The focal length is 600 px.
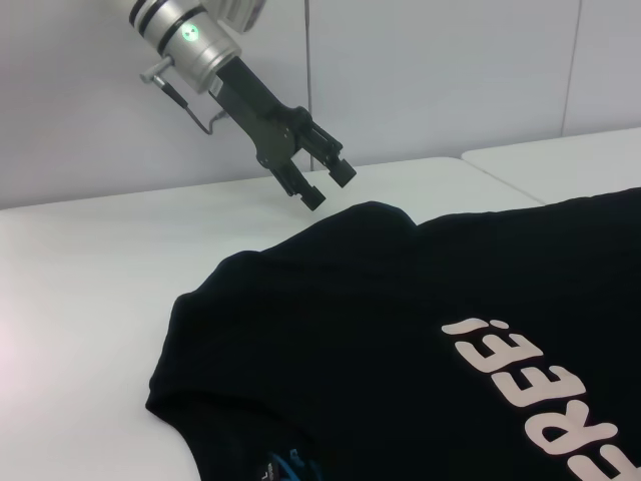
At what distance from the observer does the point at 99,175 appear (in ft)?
2.368

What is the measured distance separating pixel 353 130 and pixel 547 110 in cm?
29.5

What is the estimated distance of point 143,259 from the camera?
570mm

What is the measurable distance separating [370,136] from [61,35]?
1.254ft

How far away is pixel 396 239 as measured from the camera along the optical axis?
56.5 cm

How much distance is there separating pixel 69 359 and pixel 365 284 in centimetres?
22.5

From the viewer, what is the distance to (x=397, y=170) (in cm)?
78.8

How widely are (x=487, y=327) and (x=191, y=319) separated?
218 mm

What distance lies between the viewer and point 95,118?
0.693 metres

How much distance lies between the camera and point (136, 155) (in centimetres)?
72.6

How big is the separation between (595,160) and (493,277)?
0.378 meters

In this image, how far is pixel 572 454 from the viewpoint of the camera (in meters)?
0.329

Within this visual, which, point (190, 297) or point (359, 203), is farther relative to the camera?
point (359, 203)

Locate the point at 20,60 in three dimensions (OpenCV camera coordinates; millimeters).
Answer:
(-322, -192, 646)

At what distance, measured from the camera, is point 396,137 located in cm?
82.1

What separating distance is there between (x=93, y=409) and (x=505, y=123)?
683mm

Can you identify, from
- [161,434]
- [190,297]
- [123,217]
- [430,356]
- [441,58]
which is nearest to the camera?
[161,434]

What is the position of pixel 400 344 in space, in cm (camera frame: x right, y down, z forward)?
(5.2, 7.1, 42.6)

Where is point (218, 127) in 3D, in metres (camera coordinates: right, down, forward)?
(-0.131, -0.140, 0.744)

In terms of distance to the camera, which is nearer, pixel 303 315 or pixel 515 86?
pixel 303 315

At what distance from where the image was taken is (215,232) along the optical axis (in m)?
0.623

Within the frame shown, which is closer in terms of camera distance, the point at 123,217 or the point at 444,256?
the point at 444,256

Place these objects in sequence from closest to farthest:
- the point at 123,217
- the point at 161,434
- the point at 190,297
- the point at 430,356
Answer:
the point at 161,434 → the point at 430,356 → the point at 190,297 → the point at 123,217
